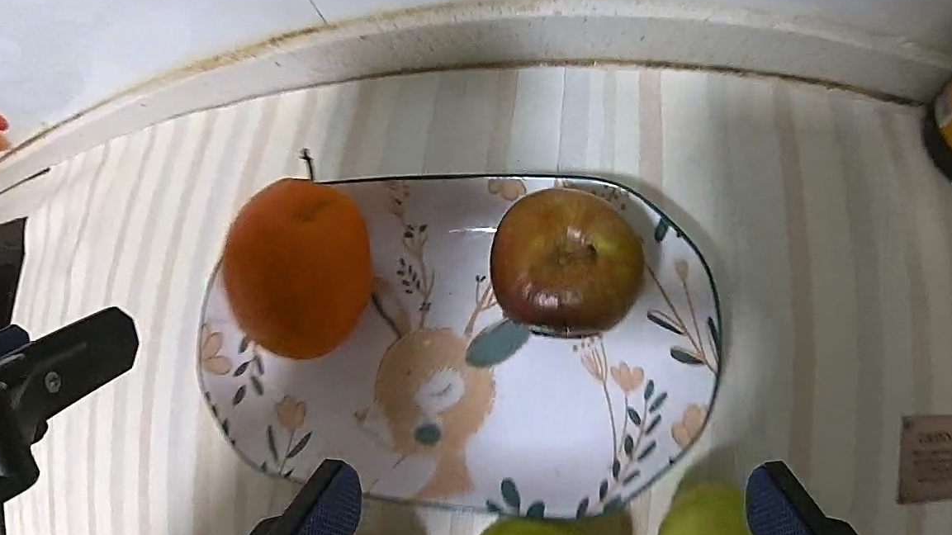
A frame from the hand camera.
* **large orange position in the image:** (298, 267)
* **pixel of the patterned plate:** (638, 425)
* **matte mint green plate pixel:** matte mint green plate not found
